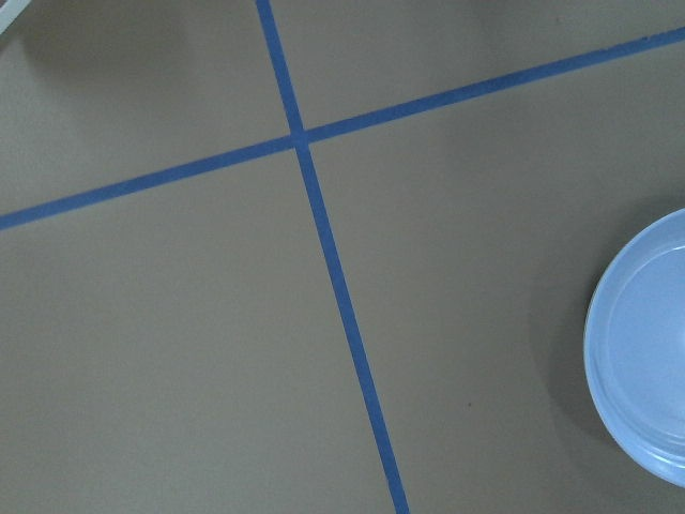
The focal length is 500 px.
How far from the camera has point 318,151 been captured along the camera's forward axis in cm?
36.0

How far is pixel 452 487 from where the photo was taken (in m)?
0.363

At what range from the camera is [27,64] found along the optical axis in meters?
0.355

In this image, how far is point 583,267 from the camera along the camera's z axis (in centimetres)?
36.6

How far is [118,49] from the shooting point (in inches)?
14.04

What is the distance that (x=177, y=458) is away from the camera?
0.359m

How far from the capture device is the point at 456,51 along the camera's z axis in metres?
0.362

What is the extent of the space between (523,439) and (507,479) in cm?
3.1

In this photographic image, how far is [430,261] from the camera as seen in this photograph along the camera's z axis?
1.188 ft

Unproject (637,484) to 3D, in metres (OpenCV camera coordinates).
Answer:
(0.218, 0.167, 0.367)

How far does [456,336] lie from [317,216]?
13.4 cm

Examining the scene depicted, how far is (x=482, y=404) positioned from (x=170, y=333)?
0.759ft

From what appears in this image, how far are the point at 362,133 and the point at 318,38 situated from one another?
7.6cm

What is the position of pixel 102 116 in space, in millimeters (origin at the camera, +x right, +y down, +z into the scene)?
(-173, -103, 357)

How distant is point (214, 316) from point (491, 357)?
0.203 metres

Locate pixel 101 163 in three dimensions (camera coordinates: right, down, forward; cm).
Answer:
(-17.3, -6.9, 35.7)

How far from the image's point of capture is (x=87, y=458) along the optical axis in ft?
1.172

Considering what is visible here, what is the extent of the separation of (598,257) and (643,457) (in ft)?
0.480
